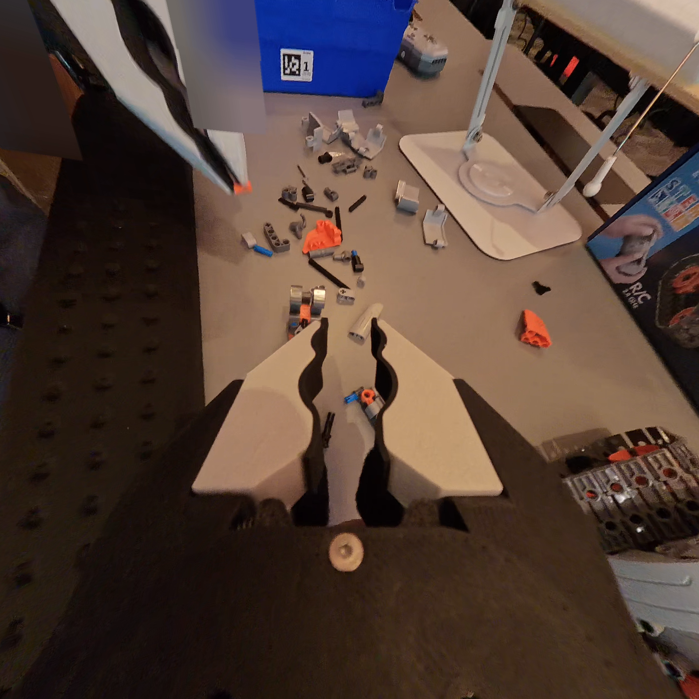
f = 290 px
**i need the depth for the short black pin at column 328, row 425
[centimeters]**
20.0cm

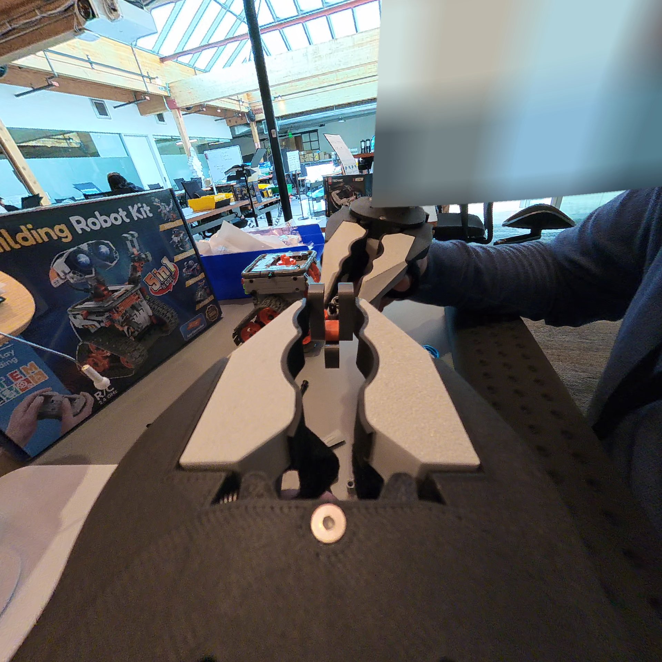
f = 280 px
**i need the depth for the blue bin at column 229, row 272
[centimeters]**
57.2cm

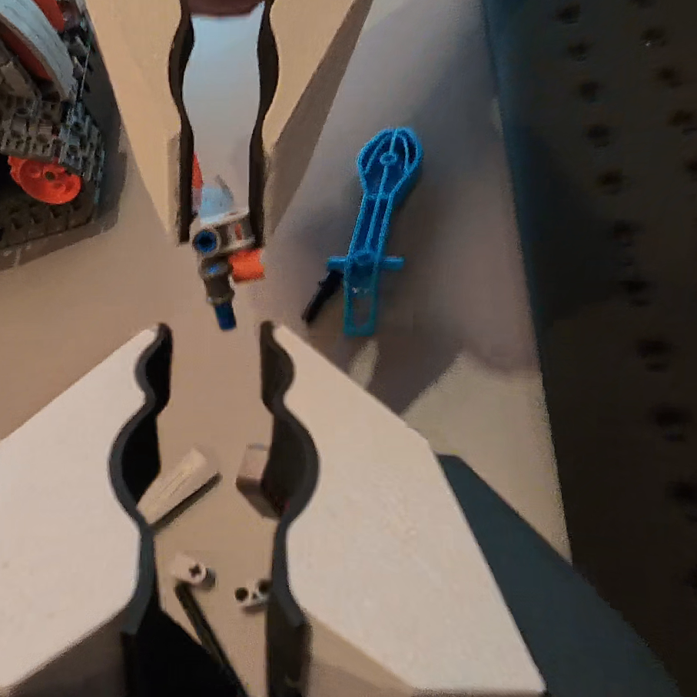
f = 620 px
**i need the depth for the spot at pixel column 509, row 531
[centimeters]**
8.6cm

